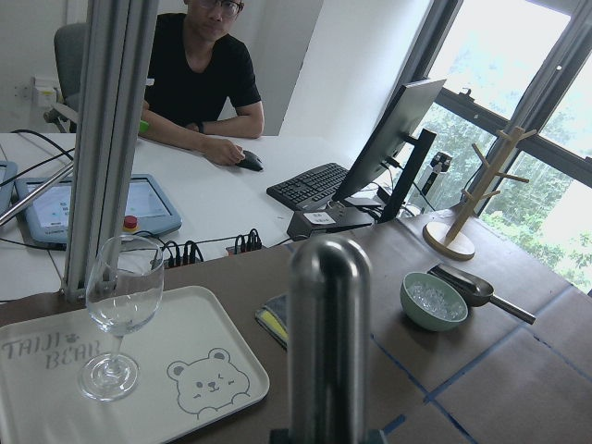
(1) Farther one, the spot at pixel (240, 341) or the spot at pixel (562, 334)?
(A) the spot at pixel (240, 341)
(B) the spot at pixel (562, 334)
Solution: (B) the spot at pixel (562, 334)
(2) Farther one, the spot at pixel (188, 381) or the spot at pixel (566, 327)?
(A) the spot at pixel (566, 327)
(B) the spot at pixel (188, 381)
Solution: (A) the spot at pixel (566, 327)
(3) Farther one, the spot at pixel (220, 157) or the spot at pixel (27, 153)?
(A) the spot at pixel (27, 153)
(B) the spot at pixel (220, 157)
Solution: (B) the spot at pixel (220, 157)
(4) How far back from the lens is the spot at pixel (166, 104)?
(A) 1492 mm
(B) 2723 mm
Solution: (A) 1492 mm
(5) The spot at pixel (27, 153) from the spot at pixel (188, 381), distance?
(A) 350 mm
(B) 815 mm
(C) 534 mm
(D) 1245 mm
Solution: (B) 815 mm
